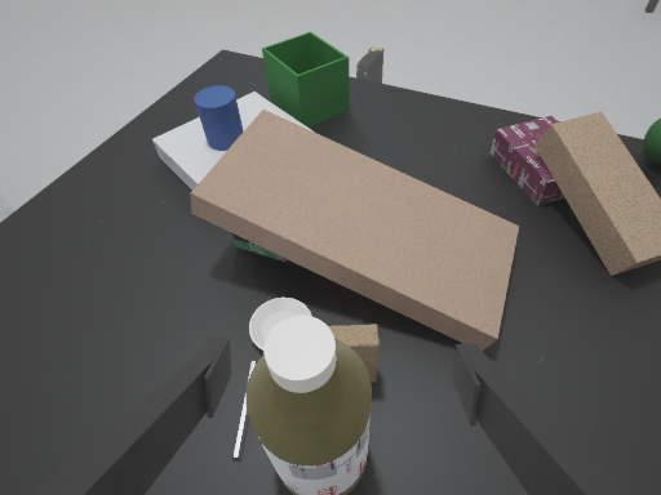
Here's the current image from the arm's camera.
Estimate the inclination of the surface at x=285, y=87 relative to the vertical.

0 deg

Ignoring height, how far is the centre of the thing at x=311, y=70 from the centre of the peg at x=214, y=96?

0.14 metres

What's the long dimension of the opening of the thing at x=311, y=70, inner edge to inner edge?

0.08 metres

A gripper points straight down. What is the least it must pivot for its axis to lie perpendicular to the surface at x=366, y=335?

0 deg

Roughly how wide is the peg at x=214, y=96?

0.04 metres

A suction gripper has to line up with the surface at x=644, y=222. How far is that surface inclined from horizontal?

18 deg

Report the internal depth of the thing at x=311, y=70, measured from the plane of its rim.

0.07 metres

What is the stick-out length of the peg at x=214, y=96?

0.05 metres

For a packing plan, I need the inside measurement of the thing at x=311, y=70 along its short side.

0.06 metres

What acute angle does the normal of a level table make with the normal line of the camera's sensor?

40 deg

